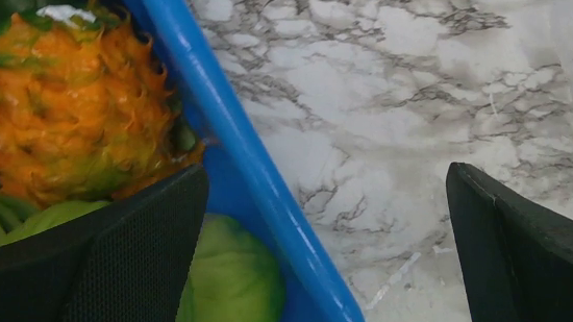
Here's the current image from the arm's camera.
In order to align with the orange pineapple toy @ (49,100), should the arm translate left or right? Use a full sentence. Measured against the claw, the orange pineapple toy @ (49,100) lies left.
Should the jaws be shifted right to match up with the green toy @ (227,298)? no
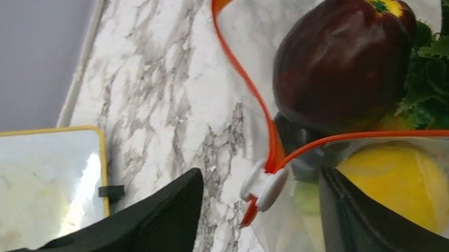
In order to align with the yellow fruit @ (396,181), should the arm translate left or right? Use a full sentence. Measured against the claw, the yellow fruit @ (396,181) lies right.
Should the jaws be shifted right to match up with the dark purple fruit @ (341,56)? yes
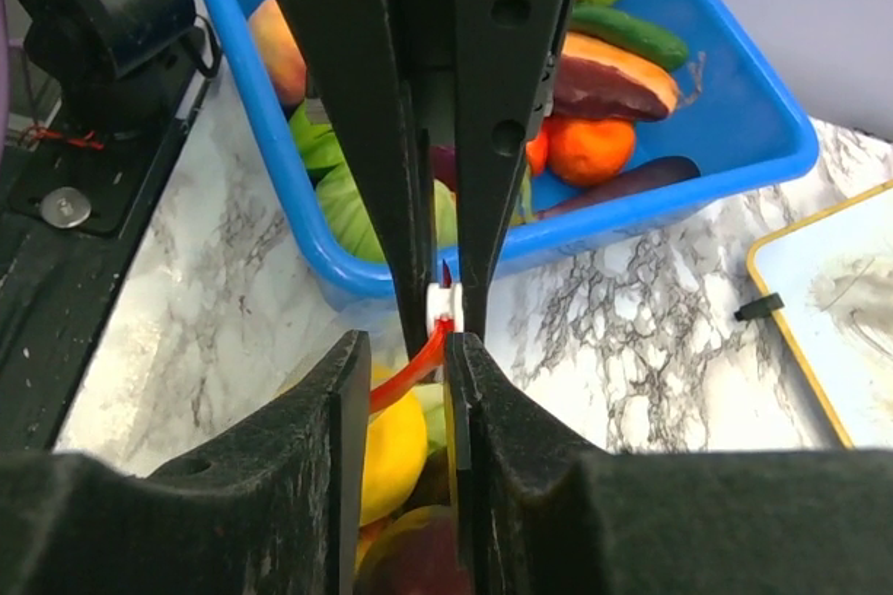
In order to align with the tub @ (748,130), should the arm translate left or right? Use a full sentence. Measured against the claw, the tub @ (748,130) lies right.
